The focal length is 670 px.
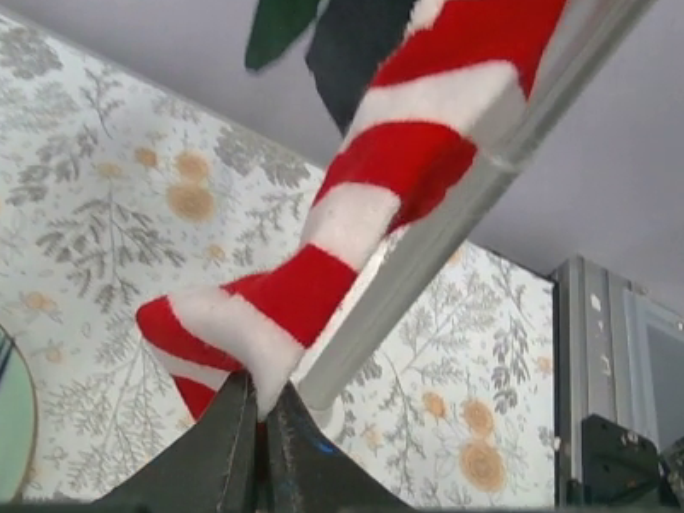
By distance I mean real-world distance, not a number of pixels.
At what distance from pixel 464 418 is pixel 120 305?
0.274 metres

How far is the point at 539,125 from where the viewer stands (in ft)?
0.841

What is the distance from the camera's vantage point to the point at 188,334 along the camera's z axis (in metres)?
0.141

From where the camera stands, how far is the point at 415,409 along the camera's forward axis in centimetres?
50.6

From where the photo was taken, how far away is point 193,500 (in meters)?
0.075

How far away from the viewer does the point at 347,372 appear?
37.4 centimetres

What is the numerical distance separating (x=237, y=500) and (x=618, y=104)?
0.584 metres

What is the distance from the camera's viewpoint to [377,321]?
33.6 centimetres

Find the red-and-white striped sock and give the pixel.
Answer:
[451,53]

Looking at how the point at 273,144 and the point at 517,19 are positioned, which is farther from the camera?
the point at 273,144

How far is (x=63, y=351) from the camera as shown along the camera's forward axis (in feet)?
1.341

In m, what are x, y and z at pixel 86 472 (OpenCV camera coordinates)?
(-0.149, 0.126, 0.369)

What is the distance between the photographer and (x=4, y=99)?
51.6cm

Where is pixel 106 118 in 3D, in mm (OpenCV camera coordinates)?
(-198, -116, 553)

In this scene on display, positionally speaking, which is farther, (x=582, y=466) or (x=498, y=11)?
(x=582, y=466)

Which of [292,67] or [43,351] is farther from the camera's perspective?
[292,67]

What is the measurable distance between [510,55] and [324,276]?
64mm

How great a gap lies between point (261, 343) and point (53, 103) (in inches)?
19.18
